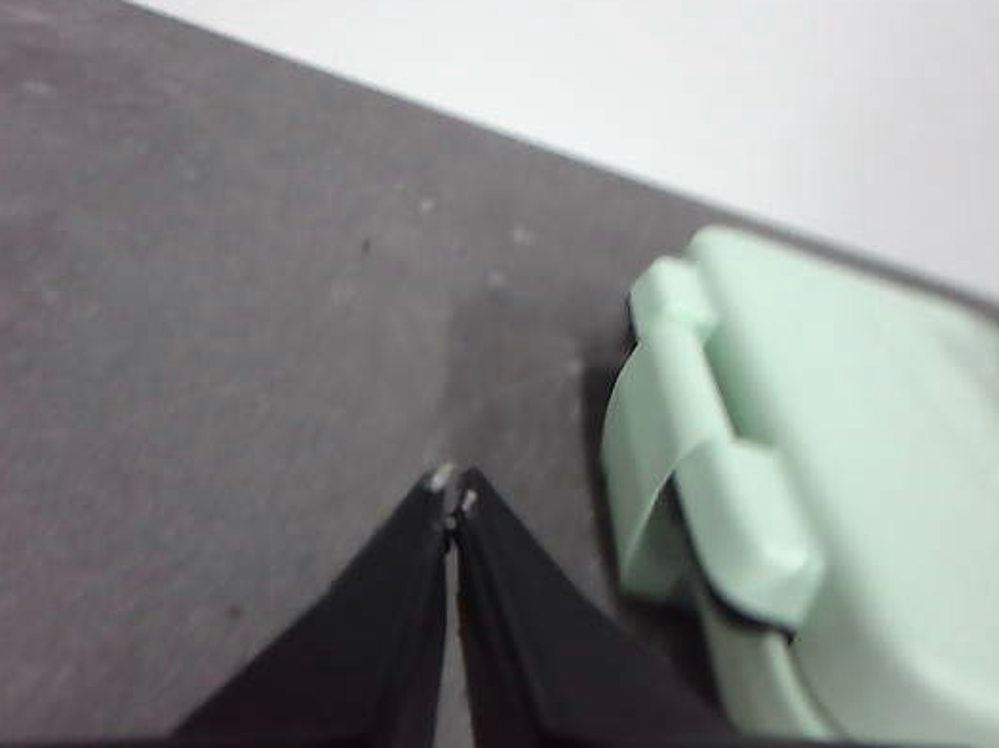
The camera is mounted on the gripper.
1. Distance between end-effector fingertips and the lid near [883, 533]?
164mm
